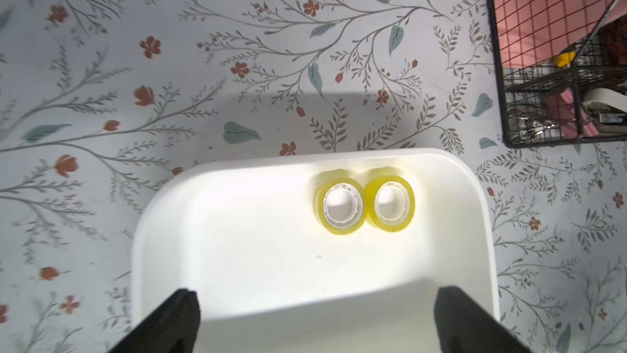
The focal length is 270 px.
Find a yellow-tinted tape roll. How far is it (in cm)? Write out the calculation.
Location: (384, 223)
Endpoints: (366, 206), (415, 201)
Span in pixels = √((415 − 366)² + (206 − 201)²) = 49 px
True span ≈ 4.6 cm
Depth = focal length × true span ÷ span in pixels = 270 × 4.6 ÷ 49 = 25.3 cm
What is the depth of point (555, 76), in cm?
29.8
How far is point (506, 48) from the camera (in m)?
0.292
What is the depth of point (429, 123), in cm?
27.7
